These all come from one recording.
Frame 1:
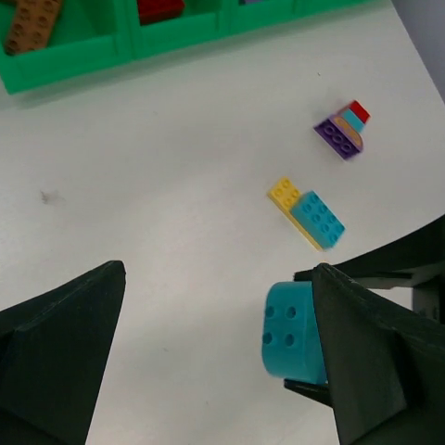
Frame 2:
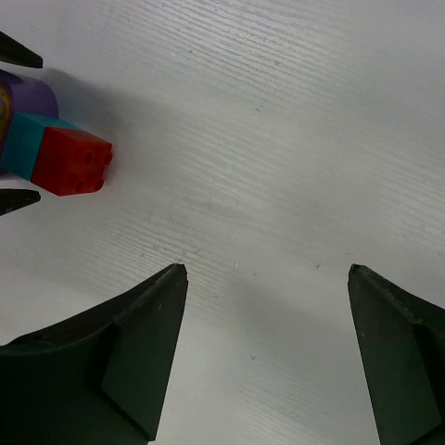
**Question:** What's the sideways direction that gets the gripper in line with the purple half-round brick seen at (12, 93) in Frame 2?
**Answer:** Left

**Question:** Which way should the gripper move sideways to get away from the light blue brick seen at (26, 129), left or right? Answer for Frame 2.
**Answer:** Right

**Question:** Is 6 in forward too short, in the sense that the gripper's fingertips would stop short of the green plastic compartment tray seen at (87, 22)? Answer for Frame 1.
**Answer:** Yes

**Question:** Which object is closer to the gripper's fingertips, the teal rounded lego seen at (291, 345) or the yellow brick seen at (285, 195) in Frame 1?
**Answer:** The teal rounded lego

